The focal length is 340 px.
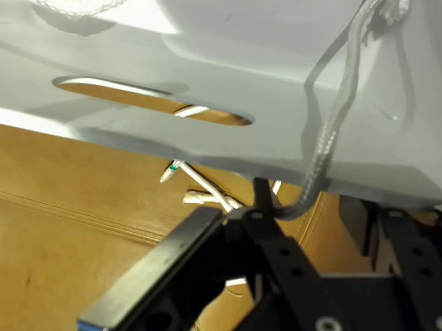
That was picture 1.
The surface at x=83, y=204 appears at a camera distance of 38.1 centimetres.
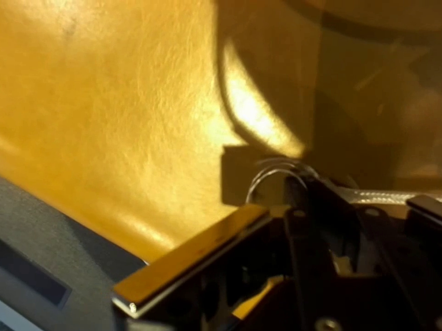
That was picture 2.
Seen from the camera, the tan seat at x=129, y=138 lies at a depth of 18.6 centimetres.
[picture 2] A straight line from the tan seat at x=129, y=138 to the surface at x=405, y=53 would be 13.8 centimetres long.
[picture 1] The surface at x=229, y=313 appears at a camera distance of 11.2 centimetres.
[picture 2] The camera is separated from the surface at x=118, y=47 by 16.9 centimetres.
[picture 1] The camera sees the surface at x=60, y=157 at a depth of 35.7 centimetres.
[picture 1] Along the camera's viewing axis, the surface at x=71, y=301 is 44.0 centimetres out.
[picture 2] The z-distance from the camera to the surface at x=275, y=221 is 13.0 centimetres.
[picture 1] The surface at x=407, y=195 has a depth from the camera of 12.7 centimetres.
